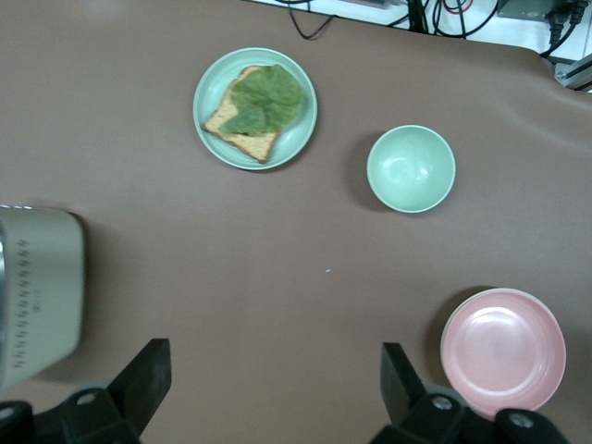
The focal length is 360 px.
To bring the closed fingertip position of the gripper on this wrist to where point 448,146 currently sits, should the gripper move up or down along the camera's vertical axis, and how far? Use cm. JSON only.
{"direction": "up", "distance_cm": 18.4}

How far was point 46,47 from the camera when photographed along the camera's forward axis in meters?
0.605

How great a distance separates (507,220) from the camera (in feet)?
1.958

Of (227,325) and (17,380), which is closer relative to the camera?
(17,380)

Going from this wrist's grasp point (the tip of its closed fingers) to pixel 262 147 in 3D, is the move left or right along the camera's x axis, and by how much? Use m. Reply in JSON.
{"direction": "left", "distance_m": 0.049}

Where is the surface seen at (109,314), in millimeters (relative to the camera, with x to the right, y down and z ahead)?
(-322, 151, 606)

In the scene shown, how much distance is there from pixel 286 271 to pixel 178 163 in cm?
25.8

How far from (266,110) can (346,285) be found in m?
0.314

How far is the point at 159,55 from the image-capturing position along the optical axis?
0.603 m

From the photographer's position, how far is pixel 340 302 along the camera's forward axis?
0.601 metres

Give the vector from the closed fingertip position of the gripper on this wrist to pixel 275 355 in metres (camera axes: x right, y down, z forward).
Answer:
(-0.030, 0.156, 0.439)

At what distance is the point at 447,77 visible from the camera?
1.963 feet

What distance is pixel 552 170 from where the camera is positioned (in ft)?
1.955

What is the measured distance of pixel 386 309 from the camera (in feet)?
1.969

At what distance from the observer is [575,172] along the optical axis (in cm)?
59.6

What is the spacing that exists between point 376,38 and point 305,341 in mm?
524

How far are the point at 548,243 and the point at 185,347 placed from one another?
2.084ft

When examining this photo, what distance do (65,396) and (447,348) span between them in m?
0.647

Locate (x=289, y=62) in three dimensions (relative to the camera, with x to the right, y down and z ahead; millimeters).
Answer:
(-16, -268, 585)

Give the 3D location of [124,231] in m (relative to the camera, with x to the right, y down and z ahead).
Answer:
(-0.296, 0.009, 0.606)

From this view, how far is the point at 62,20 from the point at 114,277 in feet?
1.462

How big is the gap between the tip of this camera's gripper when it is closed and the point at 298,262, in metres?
0.438

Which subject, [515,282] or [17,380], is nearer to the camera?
[17,380]

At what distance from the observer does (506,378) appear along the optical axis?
1.917 feet
